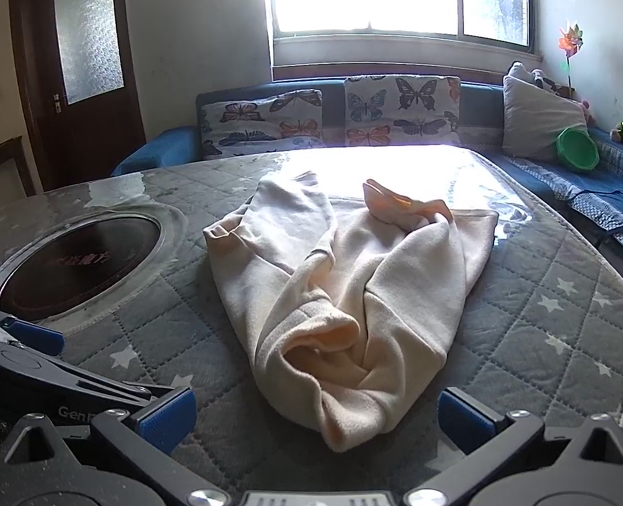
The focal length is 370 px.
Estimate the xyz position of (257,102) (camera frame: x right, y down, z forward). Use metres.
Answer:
(-0.274, -0.770, 1.775)

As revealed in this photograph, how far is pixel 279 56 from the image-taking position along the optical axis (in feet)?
7.72

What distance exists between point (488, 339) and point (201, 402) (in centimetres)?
17.8

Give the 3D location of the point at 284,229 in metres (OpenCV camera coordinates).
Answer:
(-0.025, -0.022, 0.345)

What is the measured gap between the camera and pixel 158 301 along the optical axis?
28.2 cm

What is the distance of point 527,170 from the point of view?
1.57m

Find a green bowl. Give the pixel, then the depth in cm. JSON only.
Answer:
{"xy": [578, 148], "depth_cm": 157.3}

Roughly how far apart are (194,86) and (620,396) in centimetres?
219.9

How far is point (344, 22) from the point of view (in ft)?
7.80

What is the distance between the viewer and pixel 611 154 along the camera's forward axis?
5.016ft

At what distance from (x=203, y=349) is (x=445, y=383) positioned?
150 mm

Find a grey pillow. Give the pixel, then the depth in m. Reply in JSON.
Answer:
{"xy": [539, 118], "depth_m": 1.702}

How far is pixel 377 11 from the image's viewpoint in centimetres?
233.1

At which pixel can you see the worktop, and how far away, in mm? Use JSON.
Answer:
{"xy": [568, 333], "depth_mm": 205}

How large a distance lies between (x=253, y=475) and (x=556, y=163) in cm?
212.3

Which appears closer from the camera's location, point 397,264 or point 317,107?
point 397,264

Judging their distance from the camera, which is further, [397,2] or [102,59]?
[397,2]

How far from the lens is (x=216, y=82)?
1.90 metres

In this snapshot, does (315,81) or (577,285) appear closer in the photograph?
(577,285)

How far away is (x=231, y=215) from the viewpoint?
0.38 meters
